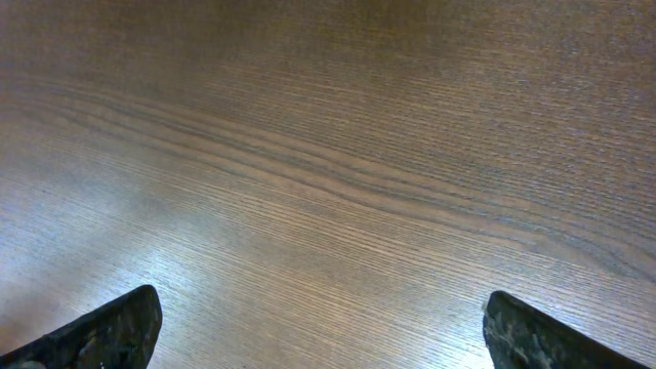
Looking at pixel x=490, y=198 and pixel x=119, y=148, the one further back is pixel x=119, y=148.
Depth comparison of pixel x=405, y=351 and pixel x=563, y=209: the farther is pixel x=405, y=351.
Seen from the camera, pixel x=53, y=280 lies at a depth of 316 mm.
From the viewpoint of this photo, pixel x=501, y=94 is 187 mm away.
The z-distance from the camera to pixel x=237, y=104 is 237 mm.
